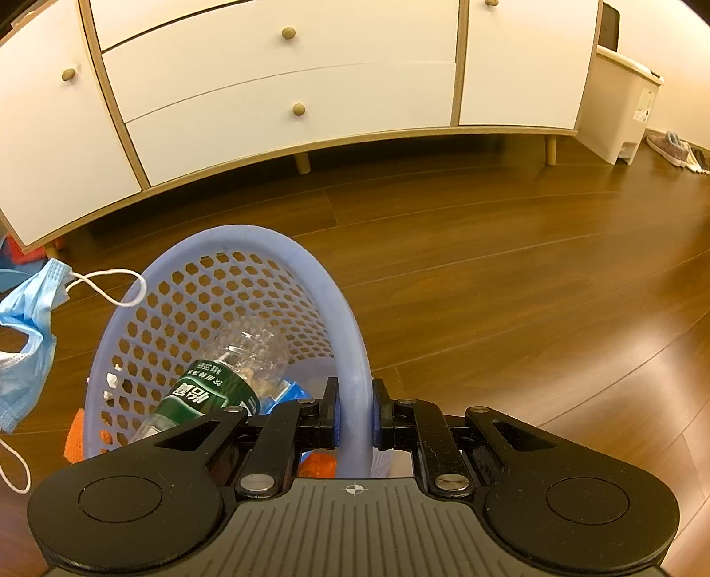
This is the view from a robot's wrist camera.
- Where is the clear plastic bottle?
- The bottle is lying inside the perforated basket.
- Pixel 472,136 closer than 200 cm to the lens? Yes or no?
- yes
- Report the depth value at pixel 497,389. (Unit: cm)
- 37.6 cm
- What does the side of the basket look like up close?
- Covered in rows of small holes
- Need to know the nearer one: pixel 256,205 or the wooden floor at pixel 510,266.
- the wooden floor at pixel 510,266
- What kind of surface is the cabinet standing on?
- A shiny brown wooden floor
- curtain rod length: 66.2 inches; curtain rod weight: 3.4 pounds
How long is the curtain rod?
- 66.2 inches
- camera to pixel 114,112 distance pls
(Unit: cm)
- 35.1 cm
